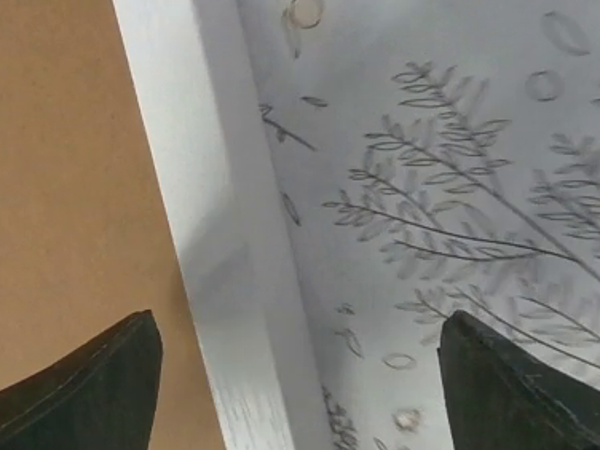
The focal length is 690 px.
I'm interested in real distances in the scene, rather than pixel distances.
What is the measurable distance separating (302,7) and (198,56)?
29mm

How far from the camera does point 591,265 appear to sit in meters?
0.153

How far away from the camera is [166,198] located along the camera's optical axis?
0.497 ft

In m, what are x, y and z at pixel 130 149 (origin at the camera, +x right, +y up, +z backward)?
(-0.039, 0.017, -0.159)

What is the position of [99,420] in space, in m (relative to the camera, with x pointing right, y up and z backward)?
(-0.031, -0.030, -0.106)

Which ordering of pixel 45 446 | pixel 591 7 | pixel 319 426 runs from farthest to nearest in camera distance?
pixel 319 426 → pixel 591 7 → pixel 45 446

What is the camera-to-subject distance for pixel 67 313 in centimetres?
17.0

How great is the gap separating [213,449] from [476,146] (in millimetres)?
97

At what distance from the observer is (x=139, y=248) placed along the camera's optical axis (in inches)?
6.44

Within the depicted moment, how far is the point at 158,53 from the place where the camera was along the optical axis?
0.146m

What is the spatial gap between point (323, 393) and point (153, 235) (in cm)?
5.9

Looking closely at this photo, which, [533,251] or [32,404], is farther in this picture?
[533,251]

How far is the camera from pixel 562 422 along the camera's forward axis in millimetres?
85

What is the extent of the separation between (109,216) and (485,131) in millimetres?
89

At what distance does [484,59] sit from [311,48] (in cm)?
3.9

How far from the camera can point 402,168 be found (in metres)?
0.160

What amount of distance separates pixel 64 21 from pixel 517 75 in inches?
3.99

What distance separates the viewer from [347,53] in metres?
0.158

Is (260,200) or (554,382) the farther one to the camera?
(260,200)

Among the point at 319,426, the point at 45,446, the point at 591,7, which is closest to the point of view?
the point at 45,446

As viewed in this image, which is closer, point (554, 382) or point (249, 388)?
point (554, 382)

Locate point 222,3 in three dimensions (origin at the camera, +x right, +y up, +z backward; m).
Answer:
(-0.017, 0.049, -0.155)

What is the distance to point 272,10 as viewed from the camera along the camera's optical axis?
160mm
